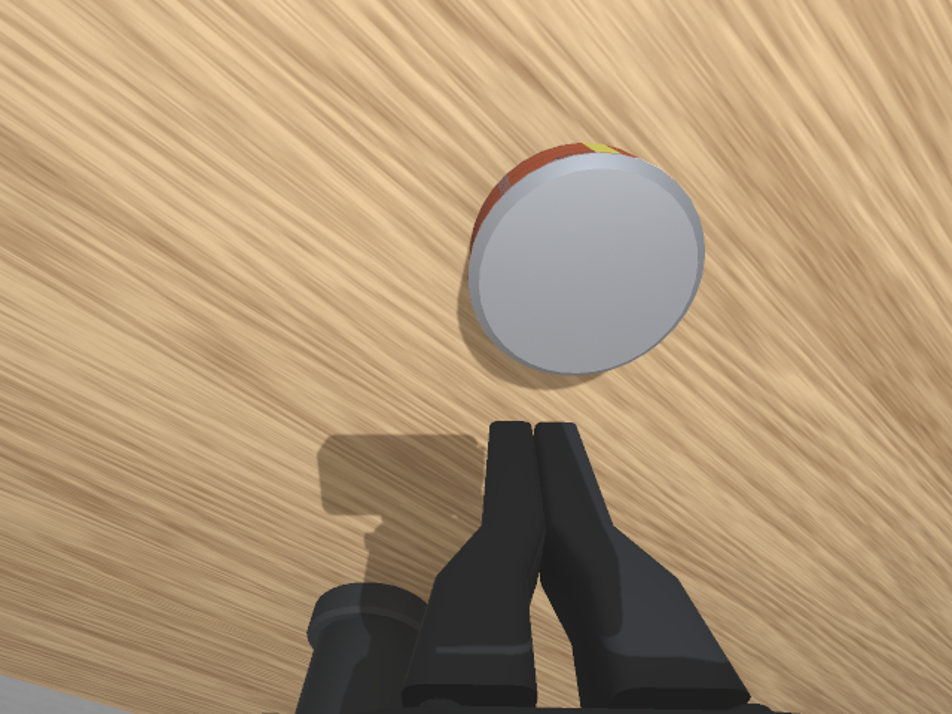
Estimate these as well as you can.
end effector to the can at (583, 259) axial: 7.1 cm
lateral correction for the can at (583, 259): Right
claw tip to the spot at (656, 197) distance: 9.5 cm
the spot at (490, 63) lateral position vs fingertips: Left: 0.9 cm
jaw tips to the spot at (737, 37) forward along the gripper's axis: 10.7 cm
